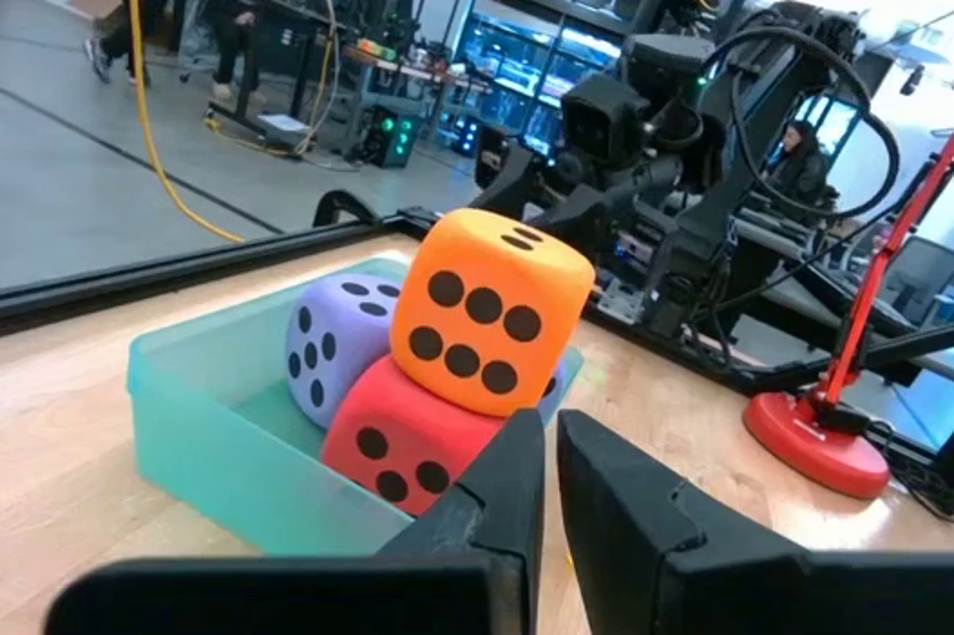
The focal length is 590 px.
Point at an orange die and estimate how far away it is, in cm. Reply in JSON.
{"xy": [496, 286], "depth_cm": 25.0}
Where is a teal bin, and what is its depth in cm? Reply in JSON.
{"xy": [227, 436], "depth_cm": 24.7}
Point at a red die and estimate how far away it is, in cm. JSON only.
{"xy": [408, 438], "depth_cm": 26.0}
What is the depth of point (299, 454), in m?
0.23
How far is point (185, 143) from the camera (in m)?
3.57
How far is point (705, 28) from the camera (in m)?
1.09
